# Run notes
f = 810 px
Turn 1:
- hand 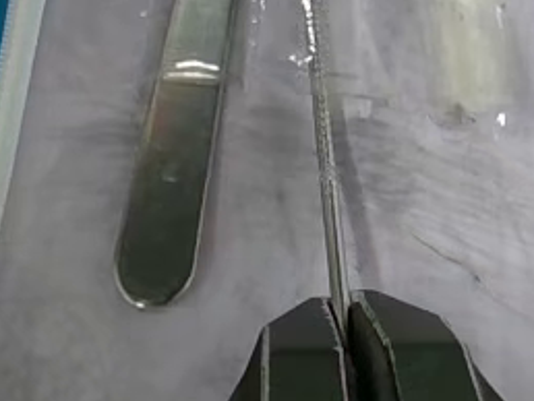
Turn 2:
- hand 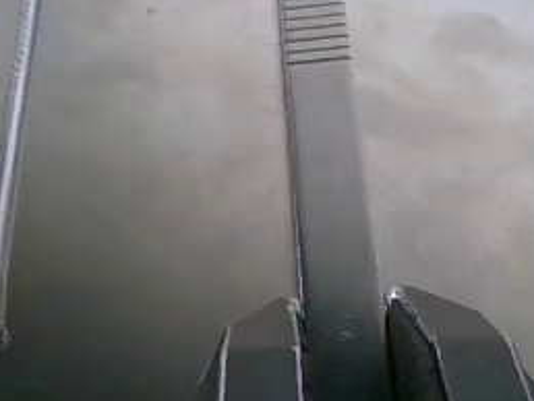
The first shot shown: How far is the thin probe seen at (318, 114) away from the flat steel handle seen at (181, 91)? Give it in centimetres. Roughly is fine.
Roughly 2 cm in a straight line.
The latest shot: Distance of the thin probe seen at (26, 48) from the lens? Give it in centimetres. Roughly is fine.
About 13 cm from the camera.
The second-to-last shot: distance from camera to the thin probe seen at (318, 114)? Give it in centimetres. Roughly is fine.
About 13 cm from the camera.
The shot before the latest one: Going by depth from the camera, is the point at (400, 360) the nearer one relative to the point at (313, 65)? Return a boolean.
true
